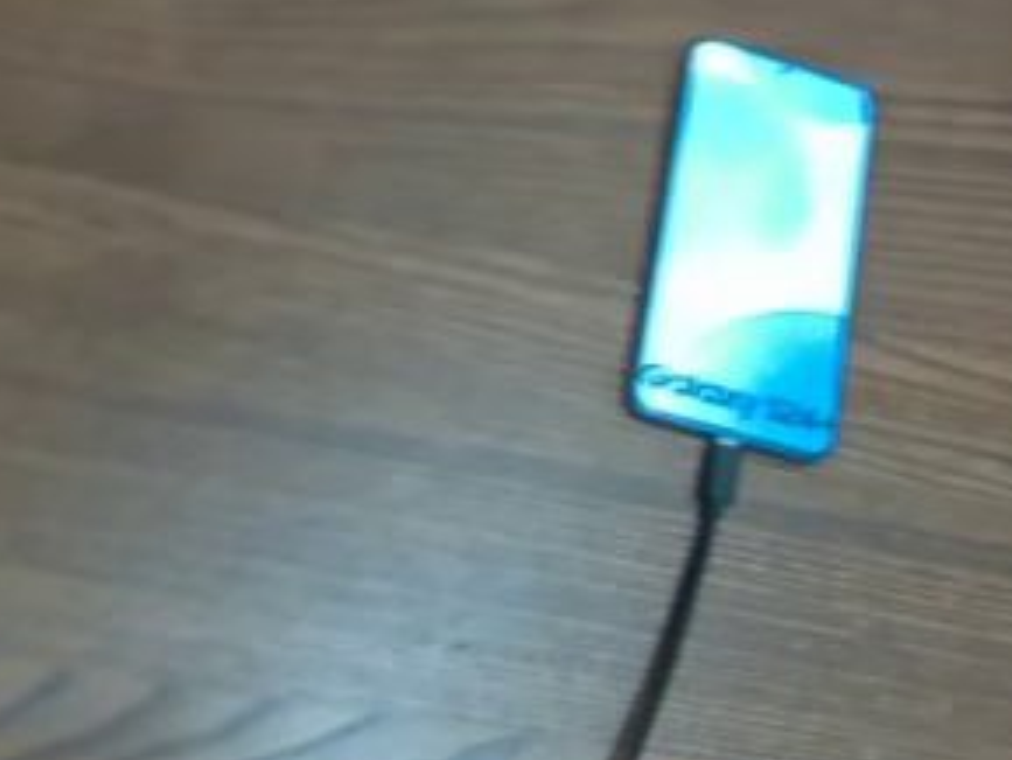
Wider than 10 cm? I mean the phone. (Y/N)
N
